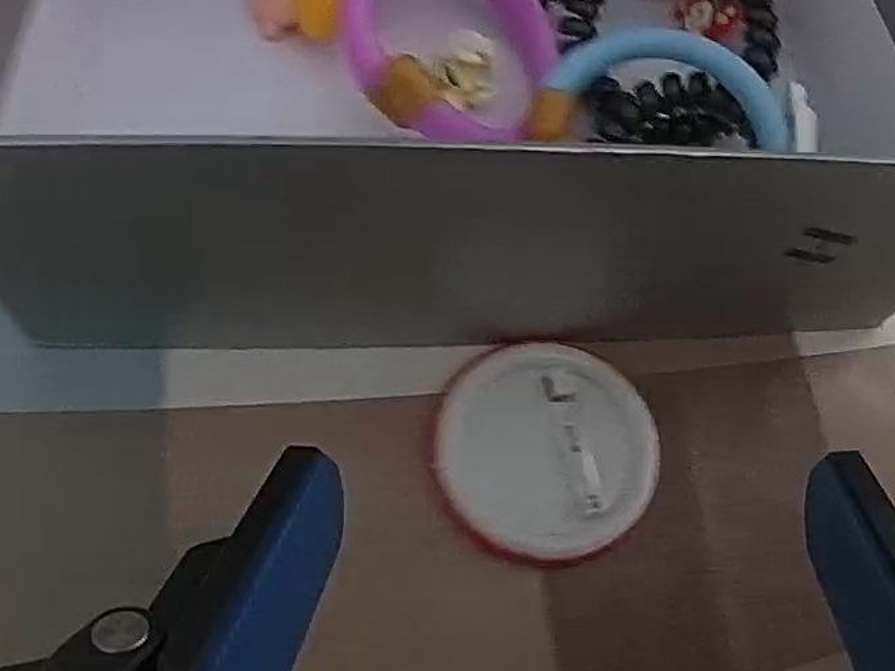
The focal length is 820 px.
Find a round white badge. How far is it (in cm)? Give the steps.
Location: (544, 450)
Endpoints: (434, 454), (658, 454)
Apparent span = 658 - 434 = 224 px
Actual span ≈ 4.1 cm
Distance = focal length · actual span / apparent span = 820 · 4.1 / 224 = 15.0 cm
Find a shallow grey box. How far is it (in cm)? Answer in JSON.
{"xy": [144, 174], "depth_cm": 9.2}
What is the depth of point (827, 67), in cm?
19.2
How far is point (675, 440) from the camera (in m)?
0.154
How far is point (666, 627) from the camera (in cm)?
13.6
